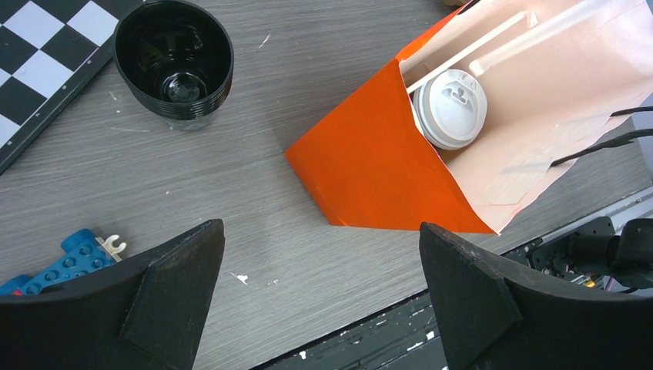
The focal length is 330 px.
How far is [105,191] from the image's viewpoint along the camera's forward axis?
347mm

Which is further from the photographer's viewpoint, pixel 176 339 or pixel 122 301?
pixel 176 339

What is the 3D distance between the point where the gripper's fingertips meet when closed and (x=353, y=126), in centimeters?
10.7

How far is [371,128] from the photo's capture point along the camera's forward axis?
8.49 inches

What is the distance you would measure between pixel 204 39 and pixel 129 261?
0.260 meters

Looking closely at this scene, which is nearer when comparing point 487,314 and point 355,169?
point 487,314

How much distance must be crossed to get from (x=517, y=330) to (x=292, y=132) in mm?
371

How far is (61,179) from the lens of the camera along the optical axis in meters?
0.336

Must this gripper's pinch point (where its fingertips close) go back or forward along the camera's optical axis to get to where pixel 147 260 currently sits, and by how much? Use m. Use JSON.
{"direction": "back", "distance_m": 0.054}

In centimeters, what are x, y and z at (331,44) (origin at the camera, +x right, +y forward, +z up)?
(0.7, 45.1, 19.4)

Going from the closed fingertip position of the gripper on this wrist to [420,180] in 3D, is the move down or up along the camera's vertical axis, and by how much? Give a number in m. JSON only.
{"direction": "up", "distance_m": 0.022}

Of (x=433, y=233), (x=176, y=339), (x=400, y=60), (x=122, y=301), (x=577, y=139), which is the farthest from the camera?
(x=577, y=139)

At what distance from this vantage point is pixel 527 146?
0.265 meters

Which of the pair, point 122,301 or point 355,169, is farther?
point 355,169

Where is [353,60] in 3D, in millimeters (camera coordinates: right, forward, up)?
(38, 460, 175)

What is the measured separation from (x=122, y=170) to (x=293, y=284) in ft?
0.754

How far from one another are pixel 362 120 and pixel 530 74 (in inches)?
8.40

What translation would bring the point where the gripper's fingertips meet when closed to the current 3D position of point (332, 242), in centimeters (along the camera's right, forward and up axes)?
(1.0, 27.3, -5.2)

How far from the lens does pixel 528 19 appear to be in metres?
0.294

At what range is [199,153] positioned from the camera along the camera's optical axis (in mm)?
382

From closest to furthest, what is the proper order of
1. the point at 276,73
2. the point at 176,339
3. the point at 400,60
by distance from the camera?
the point at 176,339
the point at 400,60
the point at 276,73

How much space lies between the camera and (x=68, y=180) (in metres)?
0.338

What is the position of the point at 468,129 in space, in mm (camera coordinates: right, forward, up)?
(155, 362, 63)

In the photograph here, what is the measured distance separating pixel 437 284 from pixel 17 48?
42.7cm

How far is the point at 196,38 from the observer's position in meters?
0.299

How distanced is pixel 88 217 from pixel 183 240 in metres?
0.299

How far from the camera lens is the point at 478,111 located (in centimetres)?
36.7
